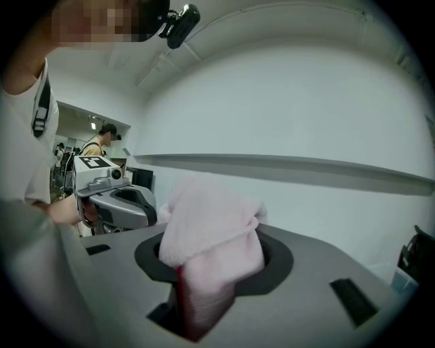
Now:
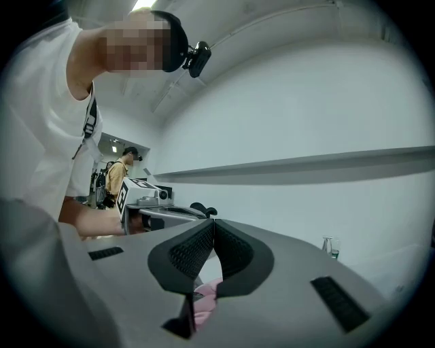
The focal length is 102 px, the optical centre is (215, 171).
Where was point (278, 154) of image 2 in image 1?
[275, 149]
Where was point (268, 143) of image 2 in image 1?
[266, 135]
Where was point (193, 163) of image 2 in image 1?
[178, 146]
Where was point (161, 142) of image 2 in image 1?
[144, 120]
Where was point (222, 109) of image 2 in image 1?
[217, 89]
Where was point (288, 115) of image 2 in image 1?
[292, 108]
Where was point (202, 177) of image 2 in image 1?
[188, 162]
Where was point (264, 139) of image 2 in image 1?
[262, 130]
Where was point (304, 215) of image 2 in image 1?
[291, 212]
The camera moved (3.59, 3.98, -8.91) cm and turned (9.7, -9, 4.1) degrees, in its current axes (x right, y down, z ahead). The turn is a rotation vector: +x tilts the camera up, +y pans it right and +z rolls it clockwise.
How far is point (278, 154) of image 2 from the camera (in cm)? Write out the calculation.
Match in image 1: (275, 149)
Lens distortion: too large to triangulate
Estimated depth ~ 61.2 cm
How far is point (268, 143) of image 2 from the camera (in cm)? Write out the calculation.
Match in image 1: (266, 135)
Lens distortion: too large to triangulate
Estimated depth ~ 67.3 cm
